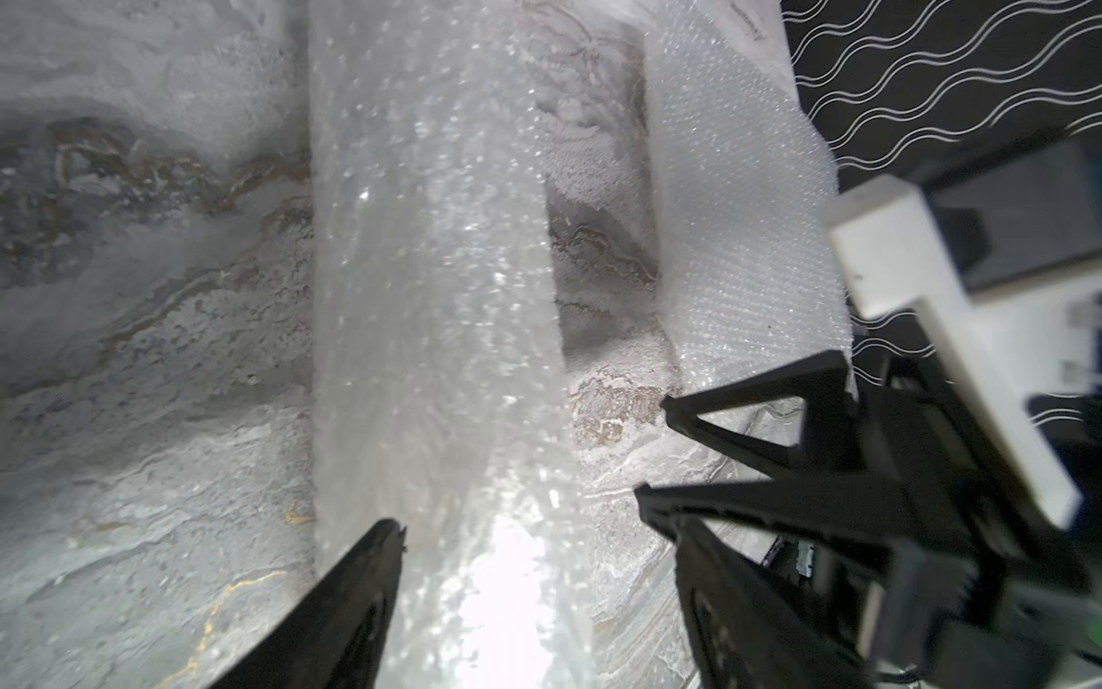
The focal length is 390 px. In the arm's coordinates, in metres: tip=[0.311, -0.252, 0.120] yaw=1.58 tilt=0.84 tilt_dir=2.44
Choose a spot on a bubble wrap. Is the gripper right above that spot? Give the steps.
Bubble wrap: at (752, 305)
Spot straight below the gripper: (407, 468)
Error right in the picture ~ 0.326 m
Error up in the picture ~ 0.107 m
Picture right, in the arm's axes = (cos(yaw), sin(yaw)) = (cos(1.58), sin(1.58)) = (-0.009, 1.000)
Picture up, in the arm's axes = (-sin(yaw), cos(yaw)) = (-1.000, -0.009)
Move = error right * picture right + error up * picture up = 0.326 * (-0.009, 1.000) + 0.107 * (-1.000, -0.009) = (-0.110, 0.325) m
Goal = tip + move = (0.311, -0.252) + (-0.110, 0.325) = (0.201, 0.073) m
Distance to move = sqrt((-0.110)**2 + 0.325**2) = 0.343 m
Lined up (within 0.02 m)? 0.343 >= 0.02, so no
